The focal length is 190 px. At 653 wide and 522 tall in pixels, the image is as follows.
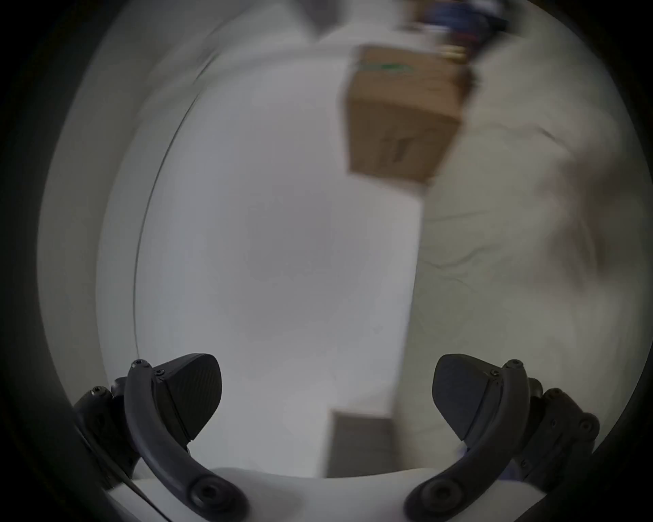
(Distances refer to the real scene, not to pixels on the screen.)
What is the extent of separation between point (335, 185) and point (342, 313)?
2.654 ft

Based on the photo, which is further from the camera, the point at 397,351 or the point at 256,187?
the point at 256,187

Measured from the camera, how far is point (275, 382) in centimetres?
113.2

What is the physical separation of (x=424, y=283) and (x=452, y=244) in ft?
1.226

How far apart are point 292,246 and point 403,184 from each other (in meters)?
0.822

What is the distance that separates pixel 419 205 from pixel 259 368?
1520 millimetres

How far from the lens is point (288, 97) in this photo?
1.325 meters

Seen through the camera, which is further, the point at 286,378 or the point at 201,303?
the point at 201,303

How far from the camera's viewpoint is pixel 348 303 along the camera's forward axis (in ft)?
3.634

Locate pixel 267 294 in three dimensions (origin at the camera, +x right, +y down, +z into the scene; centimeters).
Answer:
(-38.6, 21.2, 120.7)

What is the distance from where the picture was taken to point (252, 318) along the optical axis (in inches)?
47.61

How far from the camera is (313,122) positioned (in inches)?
49.50

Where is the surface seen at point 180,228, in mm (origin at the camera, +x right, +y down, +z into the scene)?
(-1334, -302, 1416)

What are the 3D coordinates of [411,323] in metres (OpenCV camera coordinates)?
(0.490, 0.356, 1.011)

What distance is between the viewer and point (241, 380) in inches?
46.31

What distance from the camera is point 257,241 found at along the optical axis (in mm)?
1256

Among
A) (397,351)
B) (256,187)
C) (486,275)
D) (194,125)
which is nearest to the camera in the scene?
(486,275)

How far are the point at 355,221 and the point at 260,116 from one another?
1336 mm

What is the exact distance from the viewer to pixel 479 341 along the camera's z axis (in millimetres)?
373

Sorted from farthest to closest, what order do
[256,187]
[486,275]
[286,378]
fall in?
[256,187]
[286,378]
[486,275]

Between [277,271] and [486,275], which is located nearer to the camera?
[486,275]

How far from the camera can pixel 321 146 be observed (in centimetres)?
122.8

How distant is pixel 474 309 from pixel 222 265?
147.4cm
